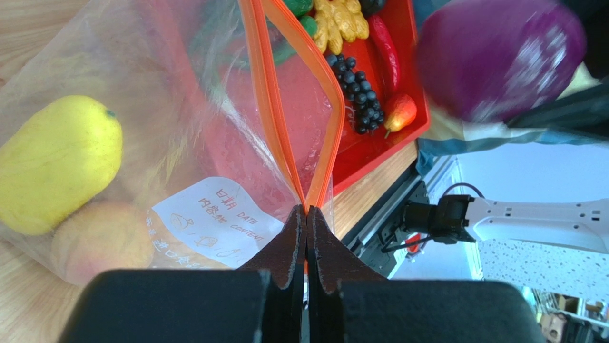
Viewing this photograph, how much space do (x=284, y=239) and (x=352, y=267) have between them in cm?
2.8

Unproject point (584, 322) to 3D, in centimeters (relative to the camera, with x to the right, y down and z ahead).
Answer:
(268.2, 143.8, 298.4)

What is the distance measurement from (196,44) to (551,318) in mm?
4146

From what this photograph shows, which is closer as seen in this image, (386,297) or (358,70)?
(386,297)

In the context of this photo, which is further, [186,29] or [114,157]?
[186,29]

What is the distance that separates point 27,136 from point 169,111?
0.426ft

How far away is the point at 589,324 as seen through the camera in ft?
9.710

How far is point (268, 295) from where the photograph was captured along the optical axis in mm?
36

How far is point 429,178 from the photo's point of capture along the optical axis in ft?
2.431

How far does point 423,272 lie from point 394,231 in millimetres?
183

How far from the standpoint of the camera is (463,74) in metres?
0.157

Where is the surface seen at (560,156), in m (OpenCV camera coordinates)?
(0.560, -0.039, 0.679)

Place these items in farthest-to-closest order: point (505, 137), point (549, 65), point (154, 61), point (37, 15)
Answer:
point (505, 137) → point (154, 61) → point (37, 15) → point (549, 65)

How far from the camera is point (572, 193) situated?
0.690 metres

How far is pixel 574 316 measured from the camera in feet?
9.936

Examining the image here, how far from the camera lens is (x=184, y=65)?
0.324 metres

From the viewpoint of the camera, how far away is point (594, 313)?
2987 millimetres

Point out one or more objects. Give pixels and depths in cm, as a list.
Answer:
- yellow oval fruit (57, 172): 20.8 cm
